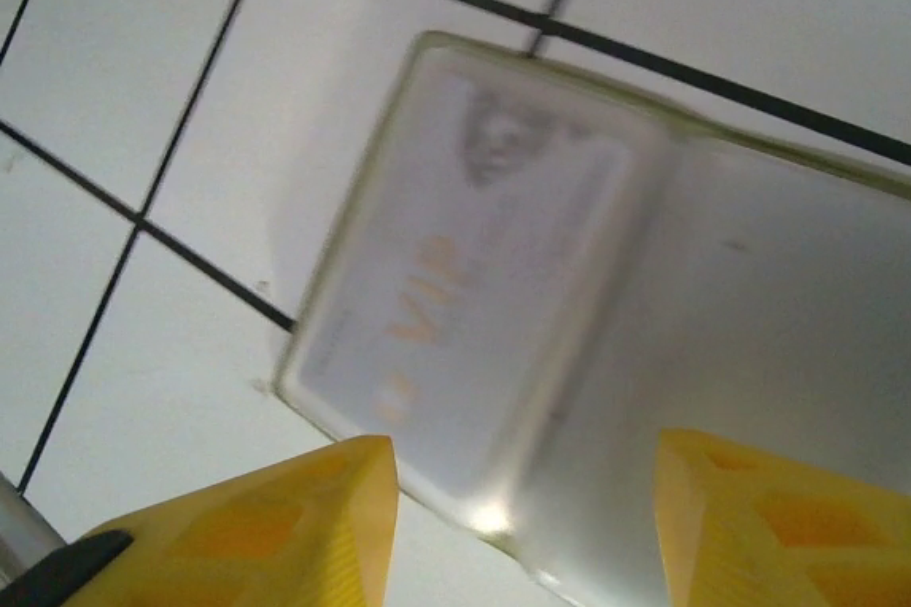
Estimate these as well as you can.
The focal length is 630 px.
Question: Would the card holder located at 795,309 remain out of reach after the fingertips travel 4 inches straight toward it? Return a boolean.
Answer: false

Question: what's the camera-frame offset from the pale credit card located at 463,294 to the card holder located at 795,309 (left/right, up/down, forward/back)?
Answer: right 2.6 inches; down 0.0 inches; back 0.9 inches

